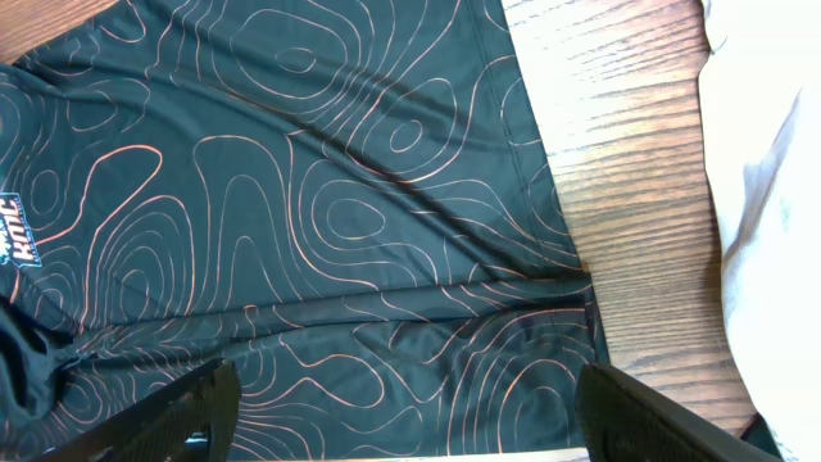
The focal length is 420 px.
Is the white garment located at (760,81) further left than the gripper is? Answer yes or no.
=> no
if the hand moves 9.8 cm straight ahead, does it still fall short of the white garment
Answer yes or no.
=> yes
